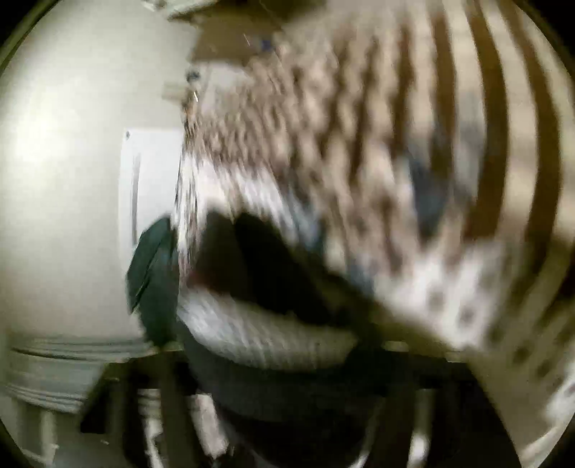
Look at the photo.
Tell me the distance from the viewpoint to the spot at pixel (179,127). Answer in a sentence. The distance from the camera to the spot at pixel (179,127) comes out to 1.37 m.
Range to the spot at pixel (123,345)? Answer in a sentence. The spot at pixel (123,345) is at a depth of 1.49 m.
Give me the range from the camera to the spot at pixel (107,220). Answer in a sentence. The image puts the spot at pixel (107,220) at a depth of 1.26 m.
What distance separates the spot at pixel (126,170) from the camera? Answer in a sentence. Measured from the camera, the spot at pixel (126,170) is 1.23 m away.
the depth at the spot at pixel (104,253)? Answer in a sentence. Judging by eye, the spot at pixel (104,253) is 1.31 m from the camera.
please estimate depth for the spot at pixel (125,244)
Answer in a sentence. The estimated depth of the spot at pixel (125,244) from the camera is 1.35 m.
